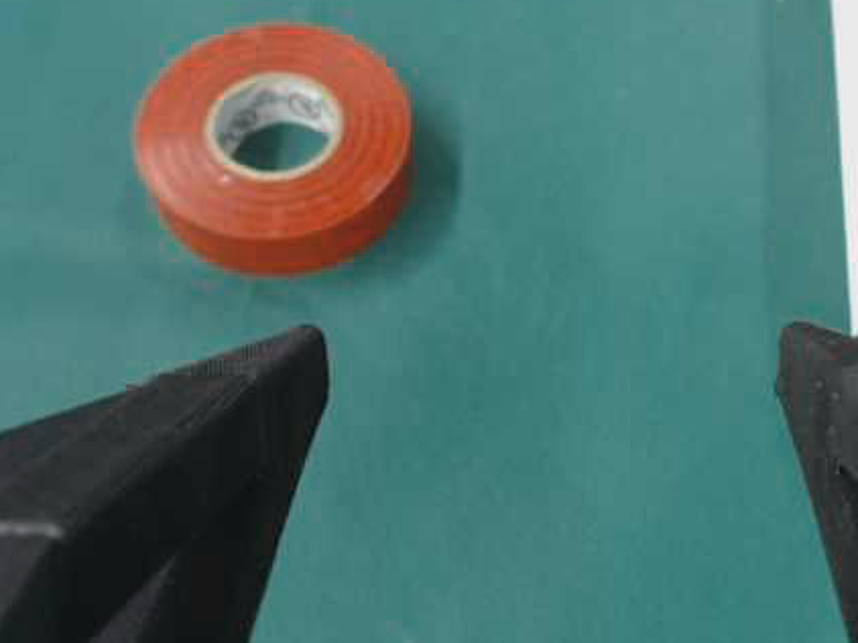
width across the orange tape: 7.1 cm
